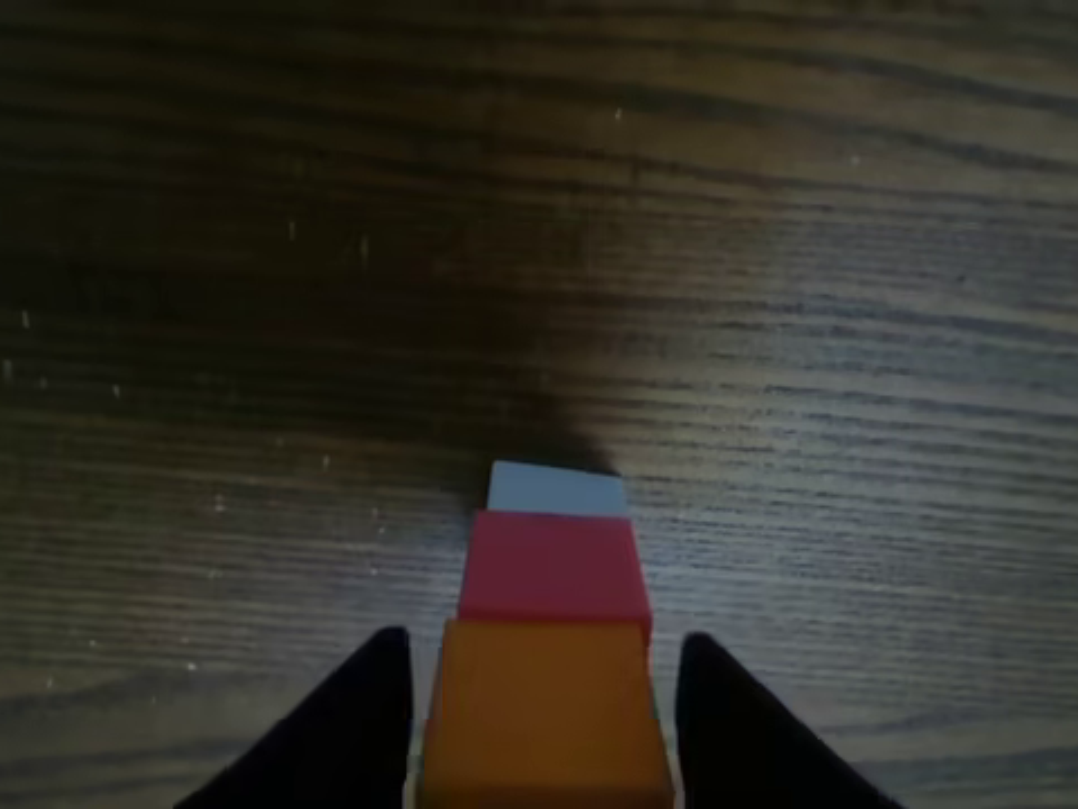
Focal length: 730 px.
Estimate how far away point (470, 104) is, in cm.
12.3
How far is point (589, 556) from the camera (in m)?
0.11
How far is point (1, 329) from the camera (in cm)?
13.5
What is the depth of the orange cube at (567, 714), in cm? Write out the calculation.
True size ≈ 2.4 cm
Opposite edges: (432, 714), (654, 714)
Size in pixels = 654 − 432 = 222 px
Depth = focal length × true size ÷ size in pixels = 730 × 2.4 ÷ 222 = 7.9 cm
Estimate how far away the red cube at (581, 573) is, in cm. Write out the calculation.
True size ≈ 2.5 cm
Opposite edges: (467, 558), (643, 582)
Size in pixels = √((643 − 467)² + (582 − 558)²) = 178 px
Depth = focal length × true size ÷ size in pixels = 730 × 2.5 ÷ 178 = 10.3 cm
